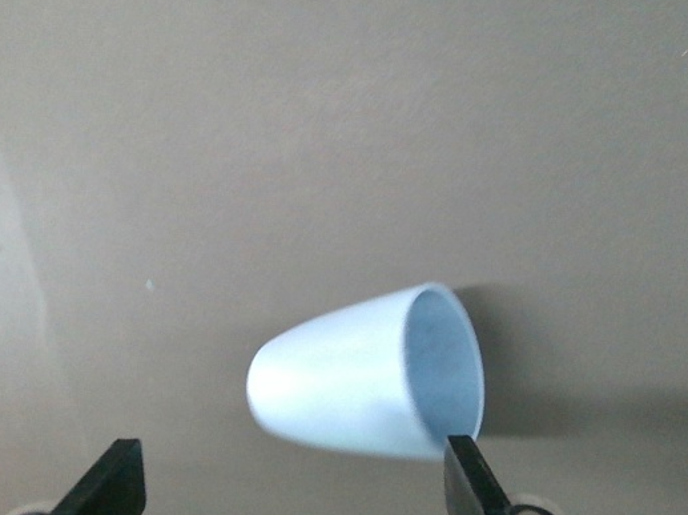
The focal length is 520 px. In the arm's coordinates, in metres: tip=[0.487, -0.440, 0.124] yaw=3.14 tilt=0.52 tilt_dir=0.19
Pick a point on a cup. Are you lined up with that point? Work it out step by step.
Cup: pixel (365, 374)
Where the gripper would land: (370, 404)
Gap right in the image ≈ -0.003 m
Gap up in the image ≈ 0.012 m
Image right, in the arm's axes = (cos(yaw), sin(yaw)) = (cos(3.14), sin(3.14)) = (-1.000, 0.002)
Image up, in the arm's axes = (-sin(yaw), cos(yaw)) = (-0.002, -1.000)
Move = gap right × image right + gap up × image up = -0.003 × (-1.000, 0.002) + 0.012 × (-0.002, -1.000) = (0.003, -0.012) m
New position = tip + move = (0.487, -0.440) + (0.003, -0.012) = (0.490, -0.452) m
Distance to move = √(0.003² + (-0.012)²) = 0.012 m
Lined up (within 0.02 m)? 0.012 < 0.02, so yes
